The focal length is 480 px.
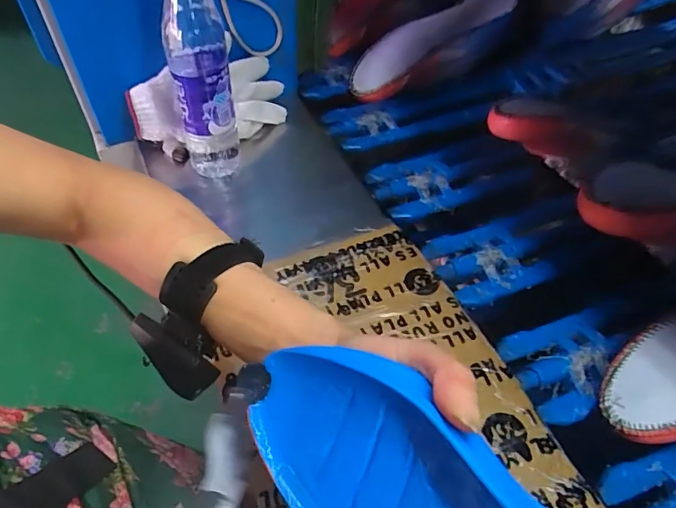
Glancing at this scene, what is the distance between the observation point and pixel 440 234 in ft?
1.97

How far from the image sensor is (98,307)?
1238 mm

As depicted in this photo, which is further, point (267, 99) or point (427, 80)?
point (427, 80)

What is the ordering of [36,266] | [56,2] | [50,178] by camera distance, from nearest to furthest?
1. [50,178]
2. [56,2]
3. [36,266]

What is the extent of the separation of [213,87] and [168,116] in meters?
0.11

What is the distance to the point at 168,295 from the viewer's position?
30.9cm

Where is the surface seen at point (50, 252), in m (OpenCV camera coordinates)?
(-0.761, -0.006, 1.191)

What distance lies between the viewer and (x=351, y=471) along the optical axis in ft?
0.79

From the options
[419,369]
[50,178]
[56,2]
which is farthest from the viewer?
[56,2]

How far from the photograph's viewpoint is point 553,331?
511mm

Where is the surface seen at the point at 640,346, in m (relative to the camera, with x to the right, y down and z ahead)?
(0.266, 0.085, 0.464)

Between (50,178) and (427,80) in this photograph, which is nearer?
(50,178)

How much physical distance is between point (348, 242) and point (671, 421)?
1.056 feet

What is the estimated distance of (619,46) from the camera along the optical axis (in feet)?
3.03

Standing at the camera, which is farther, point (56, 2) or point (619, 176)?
point (56, 2)

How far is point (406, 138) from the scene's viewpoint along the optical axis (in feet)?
2.36

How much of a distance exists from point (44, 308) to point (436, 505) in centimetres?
128.9

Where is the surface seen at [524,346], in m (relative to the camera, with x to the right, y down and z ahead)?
(0.181, 0.094, 0.499)

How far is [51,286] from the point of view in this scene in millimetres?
1199

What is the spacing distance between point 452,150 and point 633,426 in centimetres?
39.5

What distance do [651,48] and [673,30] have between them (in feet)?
0.19

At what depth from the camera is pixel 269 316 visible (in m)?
0.29

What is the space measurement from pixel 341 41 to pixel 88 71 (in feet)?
1.35
